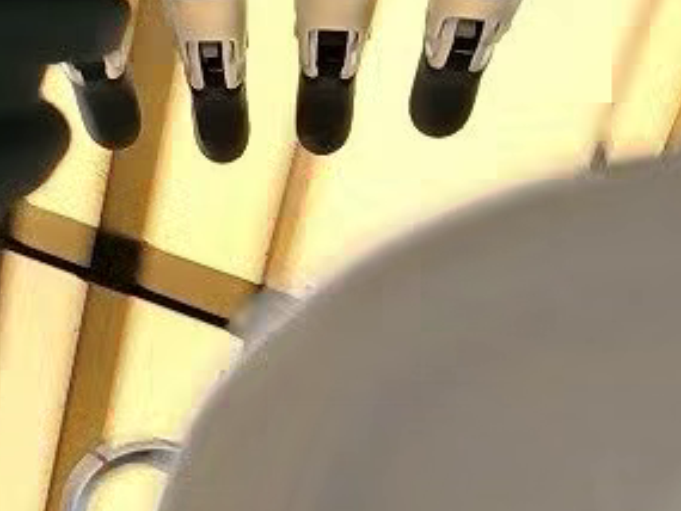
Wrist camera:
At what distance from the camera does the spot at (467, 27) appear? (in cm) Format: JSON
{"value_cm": 16.4}
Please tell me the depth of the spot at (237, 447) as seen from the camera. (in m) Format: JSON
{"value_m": 0.142}
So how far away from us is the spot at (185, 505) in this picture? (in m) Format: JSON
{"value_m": 0.141}
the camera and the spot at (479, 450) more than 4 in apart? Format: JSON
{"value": true}
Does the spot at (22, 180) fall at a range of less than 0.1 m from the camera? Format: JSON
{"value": true}
